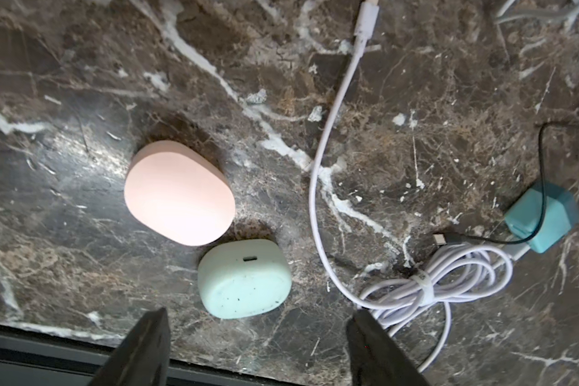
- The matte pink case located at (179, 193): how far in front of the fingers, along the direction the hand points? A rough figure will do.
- 6 centimetres.
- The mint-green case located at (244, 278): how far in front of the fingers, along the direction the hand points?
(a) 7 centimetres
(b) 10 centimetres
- a
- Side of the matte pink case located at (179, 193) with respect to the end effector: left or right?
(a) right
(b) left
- b
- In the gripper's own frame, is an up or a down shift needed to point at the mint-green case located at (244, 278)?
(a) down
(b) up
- a
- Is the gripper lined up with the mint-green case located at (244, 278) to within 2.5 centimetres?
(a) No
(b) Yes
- a
